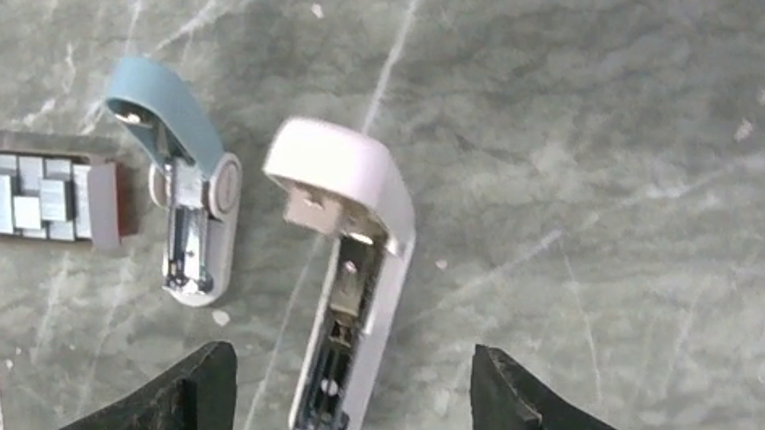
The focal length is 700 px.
Along the line the hand is pointing, how far ahead of the fingertips does the stapler near x=151, y=101 lie? [mm] Roughly is fine. Say it as you would aloud.
=> ninety-eight millimetres
How far must the arm move sideways so the gripper is aligned with the stapler near x=151, y=101? [mm] Roughly is fine. Say it as you would aloud.
=> sixty-five millimetres left
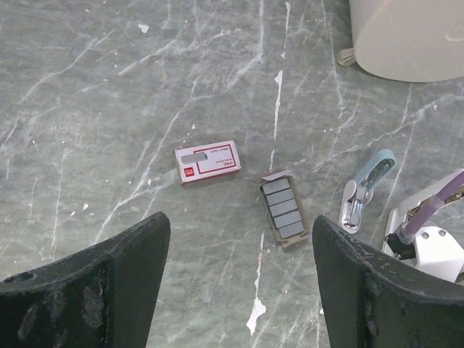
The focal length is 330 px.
Along the line the hand is pointing, how far ahead of the fingertips does the red-and-white box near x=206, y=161 lie? [mm] Roughly is fine. Say it as you would aloud.
=> one hundred sixty-six millimetres
How far must the arm move sideways so the gripper is aligned with the red-and-white box? [mm] Roughly is fine. Say it as you would aloud.
=> forty-eight millimetres left
